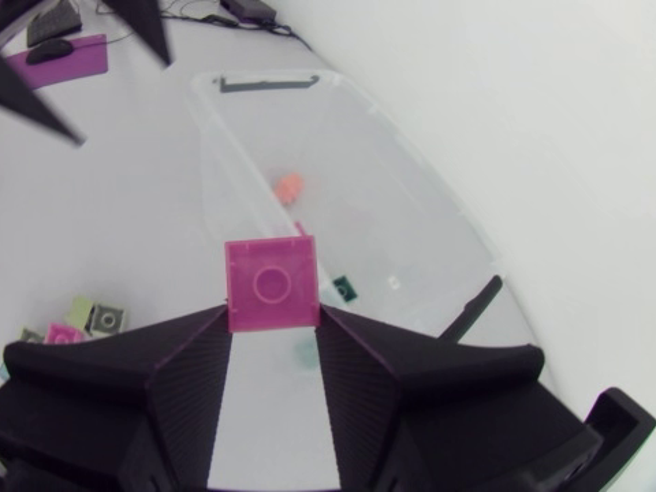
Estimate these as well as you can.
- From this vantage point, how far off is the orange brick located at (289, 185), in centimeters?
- It's roughly 39 cm from the lens.
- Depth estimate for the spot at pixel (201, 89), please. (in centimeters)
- Looks like 21 cm.
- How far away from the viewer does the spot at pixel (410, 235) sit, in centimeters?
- Depth: 32 cm.
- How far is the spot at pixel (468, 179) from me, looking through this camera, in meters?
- Close to 0.57 m.
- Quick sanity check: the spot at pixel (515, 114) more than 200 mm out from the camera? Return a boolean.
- true
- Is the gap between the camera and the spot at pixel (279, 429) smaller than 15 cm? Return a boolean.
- false
